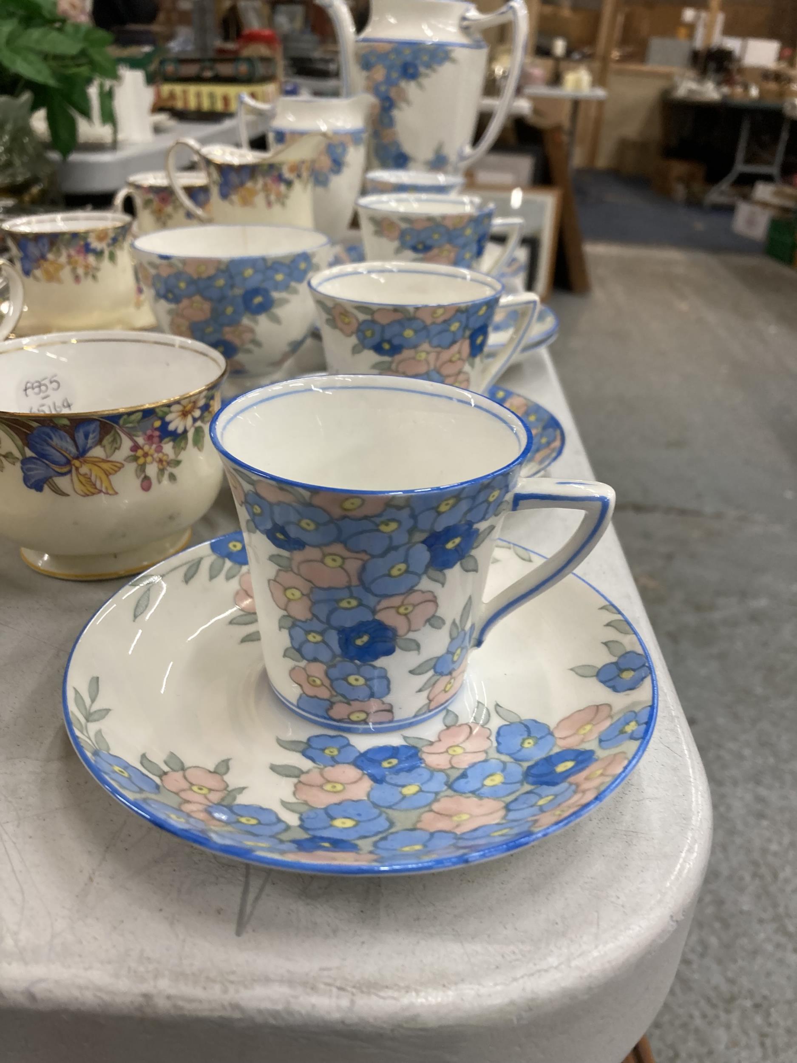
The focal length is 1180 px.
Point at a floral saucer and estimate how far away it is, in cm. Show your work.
Location: (332, 783)
Edge pixels: (64, 711), (646, 741)
Apparent size = sqrt((646 - 64)^2 + (741 - 711)^2) = 583 px
Real size: about 13.4 cm
Distance = focal length * real size / apparent size = 1180 * 13.4 / 583 = 27.1 cm
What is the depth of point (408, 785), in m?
0.26
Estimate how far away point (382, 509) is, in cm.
24.7
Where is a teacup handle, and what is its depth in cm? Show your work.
Location: (564, 555)
Edge pixels: (479, 644), (592, 483)
Apparent size = sqrt((592 - 479)^2 + (644 - 483)^2) = 197 px
Real size: about 4.5 cm
Distance = focal length * real size / apparent size = 1180 * 4.5 / 197 = 27.0 cm
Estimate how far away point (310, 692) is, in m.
0.28
